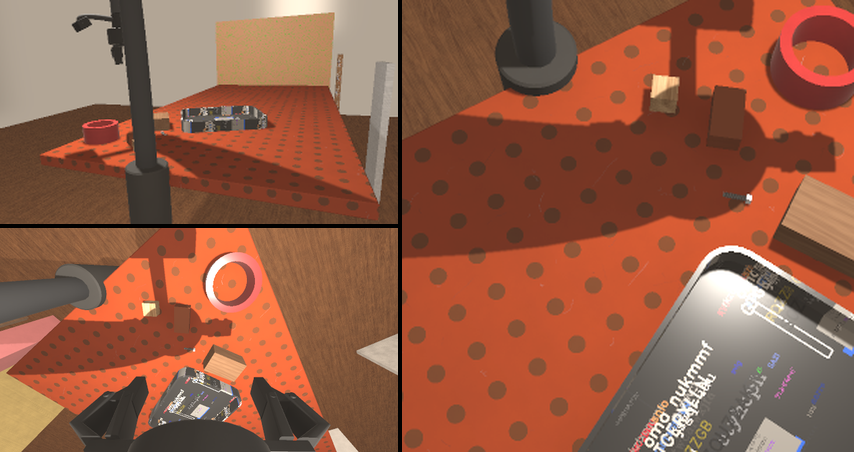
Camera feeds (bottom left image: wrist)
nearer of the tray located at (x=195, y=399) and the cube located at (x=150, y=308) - The cube
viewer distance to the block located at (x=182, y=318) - 29.6 centimeters
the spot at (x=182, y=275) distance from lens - 28.1 centimeters
